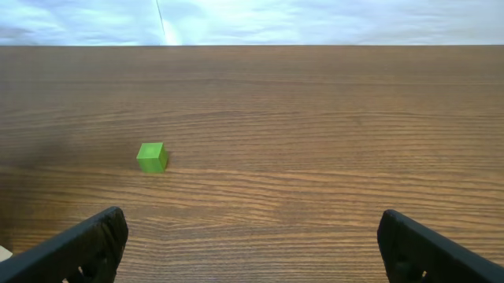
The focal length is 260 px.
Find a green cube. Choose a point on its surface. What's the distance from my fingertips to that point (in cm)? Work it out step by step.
Where the fingertips would meet: pixel (251, 223), depth ≈ 9.9 cm
Green cube: pixel (151, 156), depth ≈ 30.9 cm
Forward = object depth − fingertip depth = 30.9 − 9.9 = 21.0 cm
Right of the fingertips ≈ -11.9 cm
Down from the fingertips ≈ -1.6 cm
Distance = √(forward² + right² + down²) = √(21.0² + (-11.9)² + (-1.6)²) = 24.2 cm
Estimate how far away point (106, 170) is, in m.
0.32
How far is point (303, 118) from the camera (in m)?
0.40
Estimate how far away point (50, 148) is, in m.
0.35
